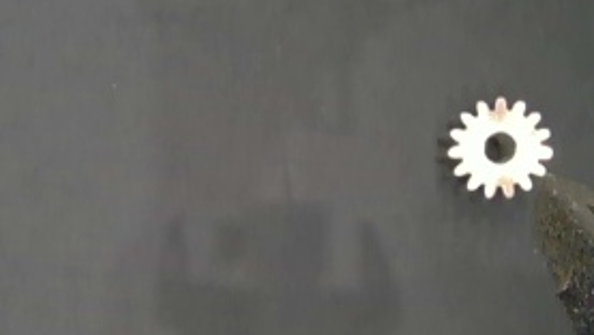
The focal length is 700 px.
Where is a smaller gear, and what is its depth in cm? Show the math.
Pixel: (502, 151)
Edges: (467, 184), (531, 111)
Size in pixels = sqrt((531 - 467)^2 + (184 - 111)^2) = 97 px
Real size: about 4.9 cm
Distance from the camera = focal length * real size / size in pixels = 700 * 4.9 / 97 = 35.4 cm
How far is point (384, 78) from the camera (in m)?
0.378
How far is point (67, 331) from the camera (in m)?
0.401
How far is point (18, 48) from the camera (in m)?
0.395
